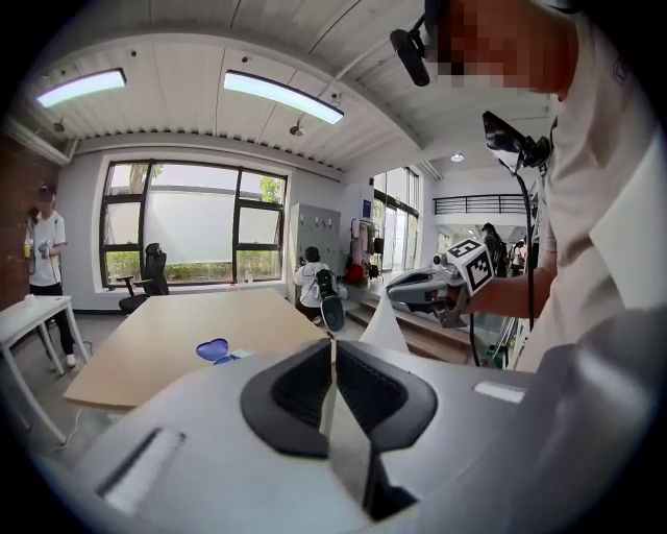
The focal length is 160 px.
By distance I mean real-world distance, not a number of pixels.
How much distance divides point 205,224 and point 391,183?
5871 mm

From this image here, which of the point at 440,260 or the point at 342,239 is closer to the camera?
the point at 440,260

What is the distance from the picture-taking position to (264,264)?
10.581 feet

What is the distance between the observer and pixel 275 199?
3.162 m

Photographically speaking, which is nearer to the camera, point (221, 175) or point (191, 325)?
point (191, 325)

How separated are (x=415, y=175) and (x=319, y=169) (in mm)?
5621

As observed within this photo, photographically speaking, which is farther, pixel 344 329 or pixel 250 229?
pixel 250 229

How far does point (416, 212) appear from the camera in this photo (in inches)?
254.72

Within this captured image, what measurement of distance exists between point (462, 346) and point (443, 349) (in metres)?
0.248

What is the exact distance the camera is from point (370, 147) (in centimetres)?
247.8

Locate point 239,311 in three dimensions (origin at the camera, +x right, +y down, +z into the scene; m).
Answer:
(-0.562, 0.291, 0.842)

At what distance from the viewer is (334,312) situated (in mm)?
2189

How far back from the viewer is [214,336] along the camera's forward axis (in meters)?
0.563

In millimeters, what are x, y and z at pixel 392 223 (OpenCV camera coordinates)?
(2253, -1487, 5609)

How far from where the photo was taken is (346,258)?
398.1cm

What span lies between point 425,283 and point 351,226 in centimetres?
371.7

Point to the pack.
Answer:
(226, 358)

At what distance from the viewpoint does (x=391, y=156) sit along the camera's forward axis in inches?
95.93
